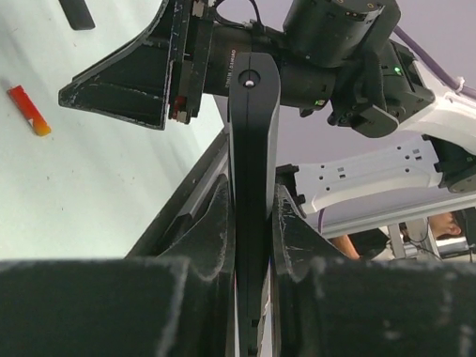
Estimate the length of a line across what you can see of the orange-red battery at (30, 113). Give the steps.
Real size ≈ 4.3 cm
Edge pixels: (13, 87), (45, 135)
Size in pixels = √((45 - 13)² + (135 - 87)²) = 58 px
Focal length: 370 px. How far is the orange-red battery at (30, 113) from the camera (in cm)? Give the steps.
Depth = focal length × real size / size in pixels = 370 × 4.3 / 58 = 27.4 cm
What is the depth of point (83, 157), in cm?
34.2
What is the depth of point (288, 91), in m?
0.289
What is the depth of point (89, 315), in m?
0.035
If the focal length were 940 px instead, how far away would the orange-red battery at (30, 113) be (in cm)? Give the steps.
Depth = focal length × real size / size in pixels = 940 × 4.3 / 58 = 69.7 cm
